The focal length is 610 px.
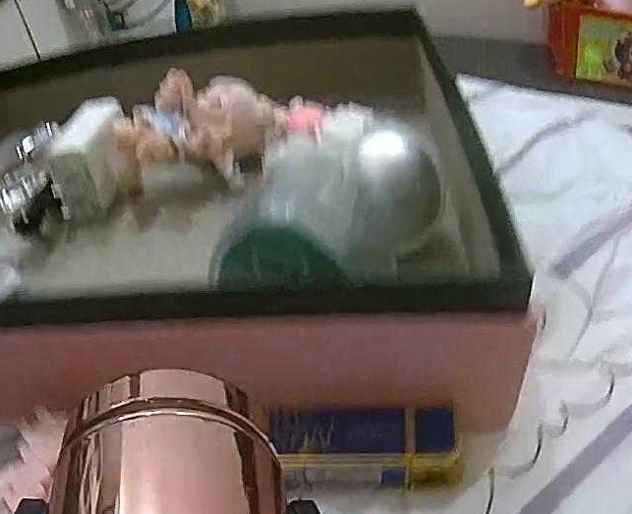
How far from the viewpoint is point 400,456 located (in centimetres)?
16.3

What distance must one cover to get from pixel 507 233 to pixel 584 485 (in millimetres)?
76

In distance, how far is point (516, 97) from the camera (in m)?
0.35

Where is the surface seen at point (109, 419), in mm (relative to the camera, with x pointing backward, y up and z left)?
(-98, -28, 36)

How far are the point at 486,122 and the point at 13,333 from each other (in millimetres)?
267

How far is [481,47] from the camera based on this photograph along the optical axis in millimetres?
1246

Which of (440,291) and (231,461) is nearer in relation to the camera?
(231,461)

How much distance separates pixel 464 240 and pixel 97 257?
15.7cm

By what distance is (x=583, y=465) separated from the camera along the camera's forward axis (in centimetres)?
16.6

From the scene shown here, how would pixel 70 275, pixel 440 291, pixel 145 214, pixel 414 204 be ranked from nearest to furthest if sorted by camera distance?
1. pixel 440 291
2. pixel 414 204
3. pixel 70 275
4. pixel 145 214

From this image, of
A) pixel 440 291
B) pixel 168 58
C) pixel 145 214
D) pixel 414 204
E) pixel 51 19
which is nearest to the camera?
pixel 440 291

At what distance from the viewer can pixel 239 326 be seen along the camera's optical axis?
15.9 cm

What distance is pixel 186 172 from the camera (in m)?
0.31

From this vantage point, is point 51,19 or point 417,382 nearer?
point 417,382

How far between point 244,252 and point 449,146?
134mm

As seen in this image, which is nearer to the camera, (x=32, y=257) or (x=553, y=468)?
(x=553, y=468)

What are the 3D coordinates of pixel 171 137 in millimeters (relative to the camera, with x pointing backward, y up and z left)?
(-274, 57, 65)

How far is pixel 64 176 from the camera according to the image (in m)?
0.27

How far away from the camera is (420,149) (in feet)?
0.73

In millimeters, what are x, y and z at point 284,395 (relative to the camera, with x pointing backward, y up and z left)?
(-175, -40, 9)

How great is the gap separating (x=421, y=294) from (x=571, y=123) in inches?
8.95

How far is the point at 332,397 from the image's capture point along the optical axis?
175 mm

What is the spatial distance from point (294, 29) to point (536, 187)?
161mm
